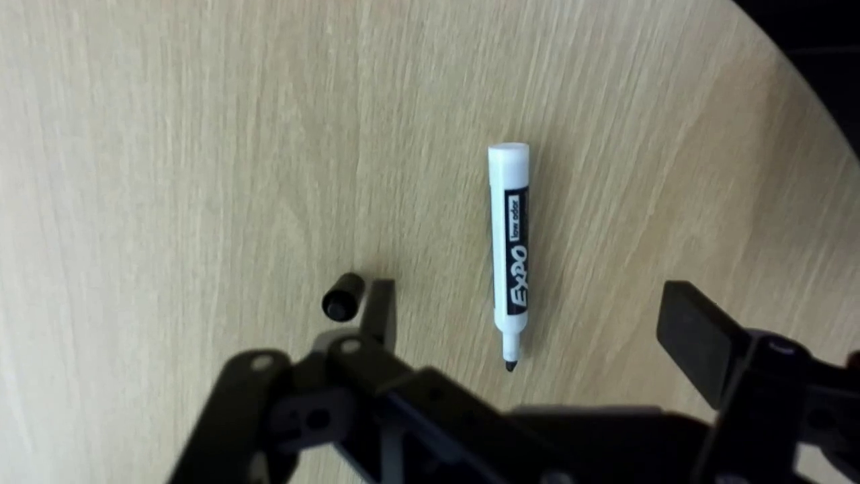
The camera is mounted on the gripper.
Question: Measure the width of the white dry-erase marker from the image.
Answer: 0.016 m.

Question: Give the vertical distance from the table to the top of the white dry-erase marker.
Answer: 0.019 m.

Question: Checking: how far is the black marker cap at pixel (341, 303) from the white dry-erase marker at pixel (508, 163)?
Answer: 0.104 m.

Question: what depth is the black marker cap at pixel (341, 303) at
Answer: 0.240 m.

